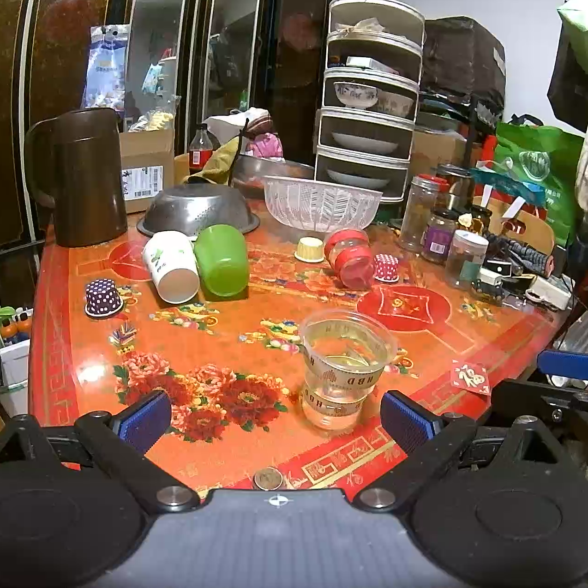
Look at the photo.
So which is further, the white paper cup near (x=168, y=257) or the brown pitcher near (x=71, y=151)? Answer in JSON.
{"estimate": "brown pitcher"}
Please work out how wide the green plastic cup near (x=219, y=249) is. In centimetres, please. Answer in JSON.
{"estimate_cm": 6.2}
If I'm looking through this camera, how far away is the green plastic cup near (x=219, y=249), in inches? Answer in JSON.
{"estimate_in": 16.5}
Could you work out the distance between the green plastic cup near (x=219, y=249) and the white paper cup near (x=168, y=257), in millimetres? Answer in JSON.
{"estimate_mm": 65}
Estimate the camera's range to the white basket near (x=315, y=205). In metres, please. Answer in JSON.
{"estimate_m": 0.570}
